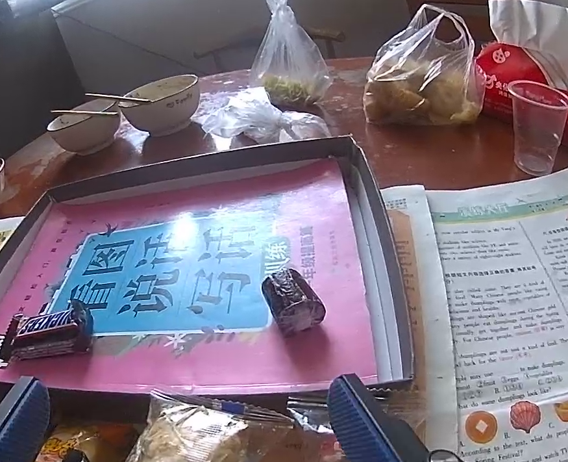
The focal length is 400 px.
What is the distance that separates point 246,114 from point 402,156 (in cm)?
15.8

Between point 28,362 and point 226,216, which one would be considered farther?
point 226,216

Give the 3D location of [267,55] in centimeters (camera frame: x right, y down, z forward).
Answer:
(-1.3, -23.7, 50.5)

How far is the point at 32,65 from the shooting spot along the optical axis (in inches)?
38.47

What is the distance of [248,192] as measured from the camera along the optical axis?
335mm

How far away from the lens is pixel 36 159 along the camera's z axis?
1.859 feet

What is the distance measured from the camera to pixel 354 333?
8.22 inches

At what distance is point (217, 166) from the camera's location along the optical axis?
346 mm

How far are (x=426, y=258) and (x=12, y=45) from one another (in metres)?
1.204

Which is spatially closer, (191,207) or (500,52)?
(191,207)

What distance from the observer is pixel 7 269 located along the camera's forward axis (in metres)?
0.282

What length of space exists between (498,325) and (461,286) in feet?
0.120

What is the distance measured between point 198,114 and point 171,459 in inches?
20.09

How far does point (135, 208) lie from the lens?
1.129 feet

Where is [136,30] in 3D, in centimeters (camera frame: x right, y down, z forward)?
(-46.4, -70.8, 118.6)

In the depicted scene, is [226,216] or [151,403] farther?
[226,216]

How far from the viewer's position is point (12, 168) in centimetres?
56.2
